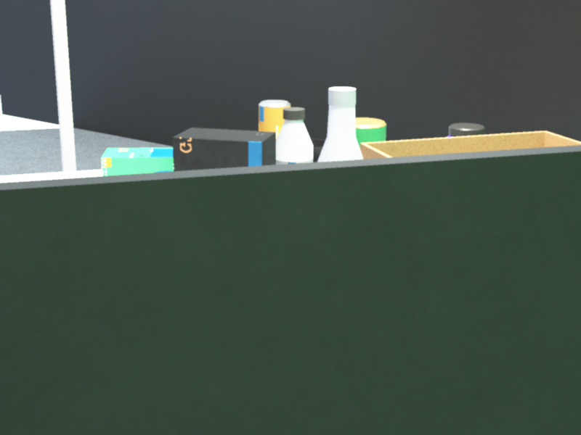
Would the point at (366, 135) be more than 2 m from the camera in this shot? Yes or no?
no

The point at (32, 209) — depth?
0.57 m

What distance separates the point at (415, 142) from the camera?
1.26 m

Does the point at (278, 122) or the point at (97, 338) sit farther from the camera?
the point at (278, 122)

Camera distance of the point at (314, 320)?
0.65 m

How far from the camera would you say the point at (123, 150) is?
1.30 m

I need the actual distance from the point at (415, 142) to the point at (314, 320), not the on-screen one.
0.65 m

Straight-line distance, the point at (32, 209) to the point at (123, 150)?
0.73 m

